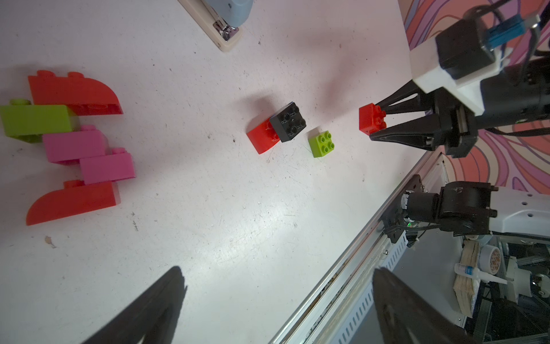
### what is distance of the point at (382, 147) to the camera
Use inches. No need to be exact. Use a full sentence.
The camera sees the point at (382, 147) at a depth of 17 in.

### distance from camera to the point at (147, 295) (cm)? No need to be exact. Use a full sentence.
The point at (147, 295) lies at roughly 7 cm from the camera.

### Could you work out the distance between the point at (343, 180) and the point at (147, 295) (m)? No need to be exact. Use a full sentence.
The distance of the point at (343, 180) from the point at (147, 295) is about 0.33 m.

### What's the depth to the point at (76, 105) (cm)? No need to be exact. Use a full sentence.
The z-distance from the camera to the point at (76, 105) is 15 cm.

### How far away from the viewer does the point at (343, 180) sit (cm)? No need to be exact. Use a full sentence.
The range from the camera to the point at (343, 180) is 36 cm.

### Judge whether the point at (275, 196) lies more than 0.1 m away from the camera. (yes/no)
yes

